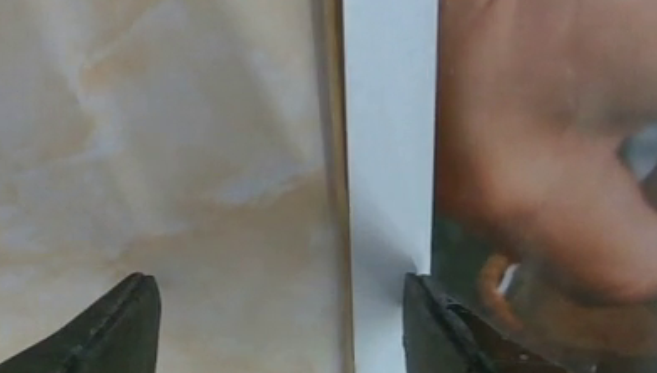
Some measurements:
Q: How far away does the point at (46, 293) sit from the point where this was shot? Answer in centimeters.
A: About 15.4 cm.
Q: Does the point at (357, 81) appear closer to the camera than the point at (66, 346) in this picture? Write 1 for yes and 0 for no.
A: 0
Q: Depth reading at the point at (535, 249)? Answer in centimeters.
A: About 15.1 cm.
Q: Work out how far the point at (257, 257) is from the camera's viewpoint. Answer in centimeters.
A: About 15.1 cm.
